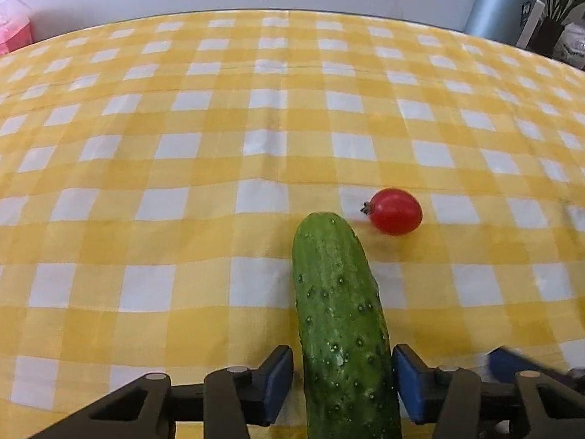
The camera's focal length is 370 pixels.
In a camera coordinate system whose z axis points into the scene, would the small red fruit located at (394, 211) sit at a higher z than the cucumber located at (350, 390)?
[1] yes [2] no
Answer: 1
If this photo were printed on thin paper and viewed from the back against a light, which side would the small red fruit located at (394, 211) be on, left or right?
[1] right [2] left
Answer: 2
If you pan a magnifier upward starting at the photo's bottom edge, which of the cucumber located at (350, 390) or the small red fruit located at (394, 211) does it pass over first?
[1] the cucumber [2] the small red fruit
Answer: 1
